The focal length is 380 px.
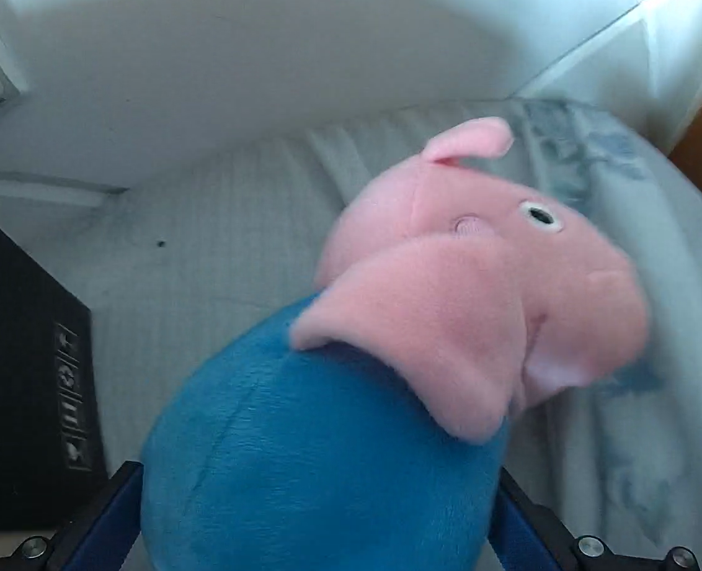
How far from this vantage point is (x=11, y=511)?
0.059 m

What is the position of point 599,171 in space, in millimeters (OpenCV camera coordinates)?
(147, -74, 185)

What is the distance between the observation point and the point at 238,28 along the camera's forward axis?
152mm

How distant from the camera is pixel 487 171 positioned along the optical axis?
0.180 meters

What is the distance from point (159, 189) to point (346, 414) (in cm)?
16.4

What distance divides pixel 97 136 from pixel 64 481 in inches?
6.64

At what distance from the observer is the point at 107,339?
13.6 centimetres

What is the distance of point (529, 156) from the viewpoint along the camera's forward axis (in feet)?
0.613

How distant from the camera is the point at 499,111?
207 millimetres

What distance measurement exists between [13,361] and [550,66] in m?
0.360

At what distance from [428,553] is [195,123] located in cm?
21.6

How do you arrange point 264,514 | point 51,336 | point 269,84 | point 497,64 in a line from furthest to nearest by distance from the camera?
point 497,64 → point 269,84 → point 51,336 → point 264,514

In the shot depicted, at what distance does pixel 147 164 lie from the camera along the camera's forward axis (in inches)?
7.43

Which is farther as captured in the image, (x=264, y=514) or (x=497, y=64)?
(x=497, y=64)

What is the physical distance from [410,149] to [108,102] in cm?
15.4

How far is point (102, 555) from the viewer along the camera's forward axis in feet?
0.183

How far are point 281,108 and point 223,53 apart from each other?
0.050m

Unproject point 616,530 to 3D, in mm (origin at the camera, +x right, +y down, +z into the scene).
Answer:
(103, 83, 94)

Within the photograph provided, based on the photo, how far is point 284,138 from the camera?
189 mm

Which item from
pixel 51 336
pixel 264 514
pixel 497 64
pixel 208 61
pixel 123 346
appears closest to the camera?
pixel 264 514

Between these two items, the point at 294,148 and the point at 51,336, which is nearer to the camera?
the point at 51,336

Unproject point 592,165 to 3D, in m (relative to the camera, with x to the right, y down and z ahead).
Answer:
(0.144, -0.078, 0.189)

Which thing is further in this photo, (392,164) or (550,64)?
(550,64)
